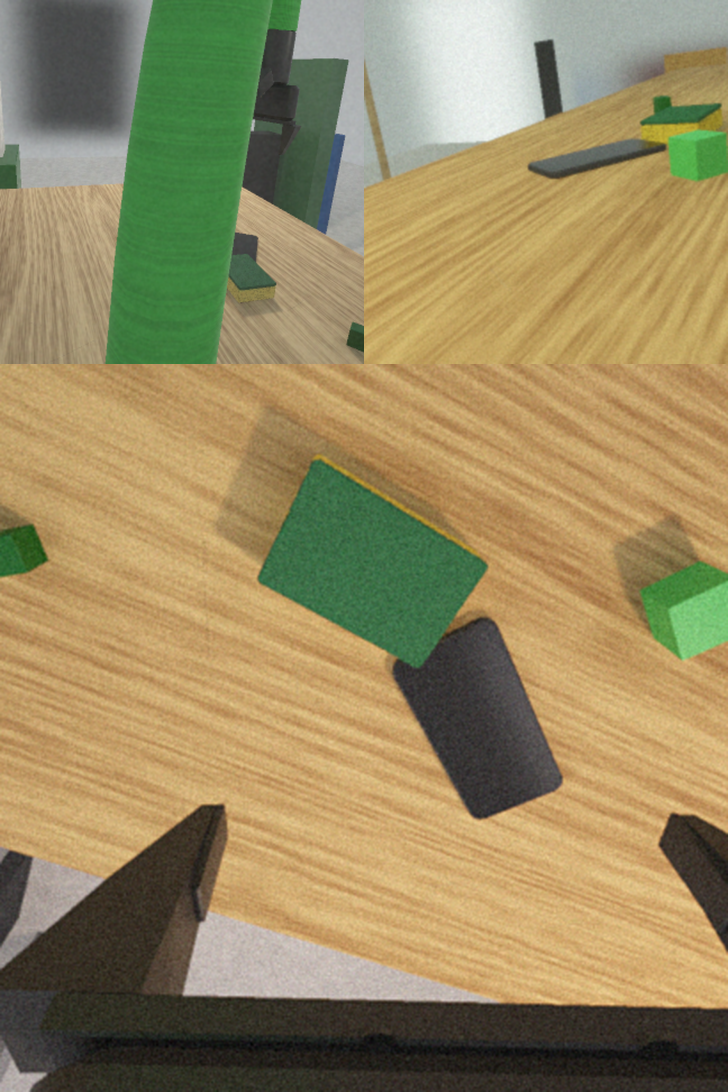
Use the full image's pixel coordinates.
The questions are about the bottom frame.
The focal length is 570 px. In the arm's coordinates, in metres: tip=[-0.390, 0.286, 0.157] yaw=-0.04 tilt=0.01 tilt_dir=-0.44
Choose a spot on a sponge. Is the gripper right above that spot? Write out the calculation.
Sponge: at (370, 563)
Where the gripper would land: (380, 559)
Gap right in the picture ≈ -0.006 m
Gap up in the picture ≈ -0.002 m
Picture right, in the arm's axes = (cos(yaw), sin(yaw)) = (cos(-0.04), sin(-0.04)) = (0.999, -0.040)
Picture up, in the arm's axes = (-sin(yaw), cos(yaw)) = (0.040, 0.999)
Move = gap right * picture right + gap up * picture up = -0.006 * (0.999, -0.040) + (-0.002) * (0.040, 0.999) = (-0.006, -0.002) m
Target = tip + move = (-0.390, 0.286) + (-0.006, -0.002) = (-0.396, 0.284) m
Distance to move = sqrt((-0.006)^2 + (-0.002)^2) = 0.006 m
Lined up (within 0.02 m)? 0.006 < 0.02, so yes
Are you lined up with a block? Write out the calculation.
Block: at (4, 552)
Where the gripper would land: (380, 559)
Gap right in the picture ≈ -0.209 m
Gap up in the picture ≈ 0.001 m
Picture right, in the arm's axes = (cos(yaw), sin(yaw)) = (cos(-0.04), sin(-0.04)) = (0.999, -0.040)
Picture up, in the arm's axes = (-sin(yaw), cos(yaw)) = (0.040, 0.999)
Move = gap right * picture right + gap up * picture up = -0.209 * (0.999, -0.040) + 0.001 * (0.040, 0.999) = (-0.209, 0.009) m
Target = tip + move = (-0.390, 0.286) + (-0.209, 0.009) = (-0.599, 0.295) m
Distance to move = sqrt((-0.209)^2 + 0.009^2) = 0.209 m
Lined up (within 0.02 m)? 0.209 >= 0.02, so no
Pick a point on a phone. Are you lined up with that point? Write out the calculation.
Phone: at (480, 720)
Where the gripper would land: (380, 559)
Gap right in the picture ≈ 0.076 m
Gap up in the picture ≈ -0.113 m
Picture right, in the arm's axes = (cos(yaw), sin(yaw)) = (cos(-0.04), sin(-0.04)) = (0.999, -0.040)
Picture up, in the arm's axes = (-sin(yaw), cos(yaw)) = (0.040, 0.999)
Move = gap right * picture right + gap up * picture up = 0.076 * (0.999, -0.040) + (-0.113) * (0.040, 0.999) = (0.071, -0.116) m
Target = tip + move = (-0.390, 0.286) + (0.071, -0.116) = (-0.319, 0.170) m
Distance to move = sqrt(0.071^2 + (-0.116)^2) = 0.136 m
Lined up (within 0.02 m)? 0.136 >= 0.02, so no
